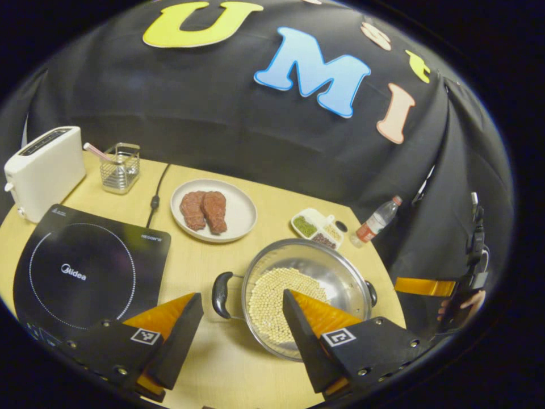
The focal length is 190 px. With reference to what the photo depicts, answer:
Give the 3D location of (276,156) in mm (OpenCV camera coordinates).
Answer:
(18, -188, 610)

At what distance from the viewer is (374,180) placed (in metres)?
0.788

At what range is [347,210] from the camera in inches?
30.86

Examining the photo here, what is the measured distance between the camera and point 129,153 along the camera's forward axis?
363 millimetres

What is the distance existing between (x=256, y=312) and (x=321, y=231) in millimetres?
342

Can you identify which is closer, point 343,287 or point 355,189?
point 343,287

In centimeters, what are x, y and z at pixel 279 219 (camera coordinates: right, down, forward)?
(2.0, 4.9, 52.6)

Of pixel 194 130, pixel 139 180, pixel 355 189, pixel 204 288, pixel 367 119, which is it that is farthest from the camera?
pixel 355 189

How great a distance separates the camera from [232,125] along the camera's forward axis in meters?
0.499

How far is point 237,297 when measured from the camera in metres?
0.285

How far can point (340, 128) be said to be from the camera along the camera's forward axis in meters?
0.574

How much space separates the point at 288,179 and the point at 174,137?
44.4 cm

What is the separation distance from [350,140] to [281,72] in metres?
0.376

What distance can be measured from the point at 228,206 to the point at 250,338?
362 millimetres

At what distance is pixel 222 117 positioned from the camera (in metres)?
0.474

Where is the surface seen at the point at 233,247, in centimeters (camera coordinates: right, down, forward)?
(-8.4, 10.7, 37.8)

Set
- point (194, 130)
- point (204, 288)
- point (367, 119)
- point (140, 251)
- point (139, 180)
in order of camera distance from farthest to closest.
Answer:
point (367, 119)
point (194, 130)
point (139, 180)
point (204, 288)
point (140, 251)

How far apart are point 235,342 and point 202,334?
0.187ft

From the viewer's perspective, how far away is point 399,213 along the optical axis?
2.682 ft

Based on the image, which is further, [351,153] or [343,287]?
[351,153]

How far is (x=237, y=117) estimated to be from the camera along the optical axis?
0.486 m

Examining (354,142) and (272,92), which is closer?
(272,92)

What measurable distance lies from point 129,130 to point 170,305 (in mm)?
600
